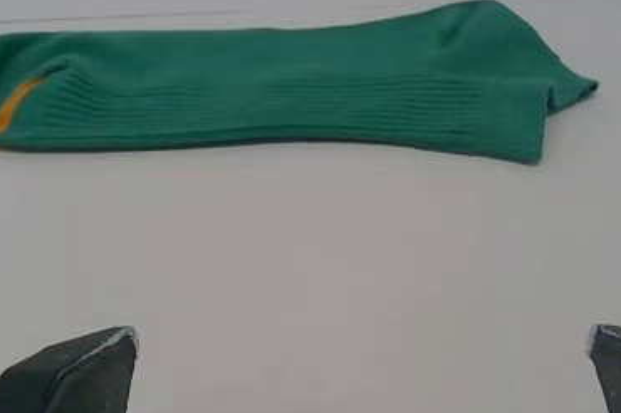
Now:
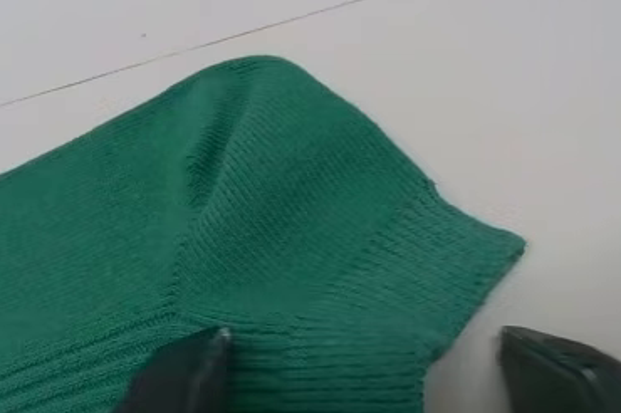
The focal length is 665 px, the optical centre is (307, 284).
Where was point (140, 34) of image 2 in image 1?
out of view
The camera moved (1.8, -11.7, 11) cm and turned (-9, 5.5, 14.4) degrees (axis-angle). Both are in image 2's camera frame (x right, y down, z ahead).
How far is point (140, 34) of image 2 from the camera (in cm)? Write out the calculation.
Match in image 1: out of view, so can't triangulate
Depth ≈ 17.5 cm
